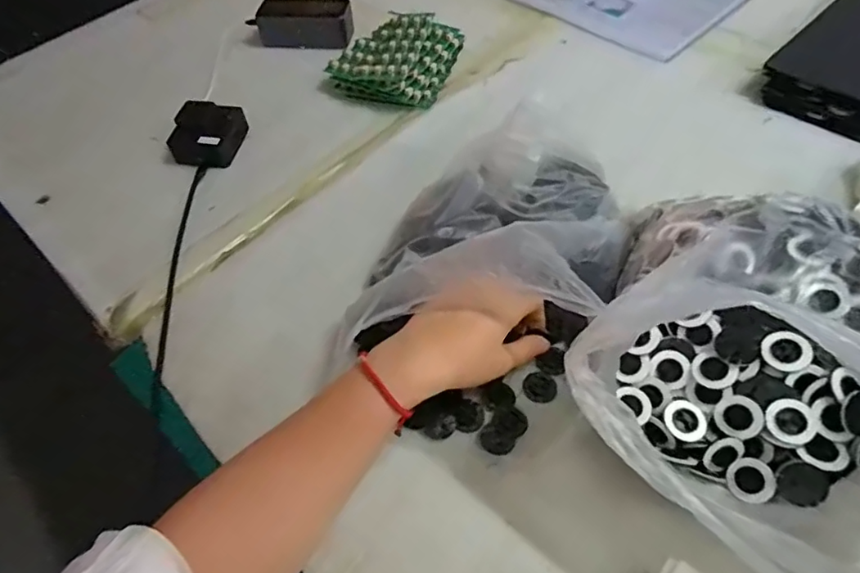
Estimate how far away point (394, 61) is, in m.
0.714
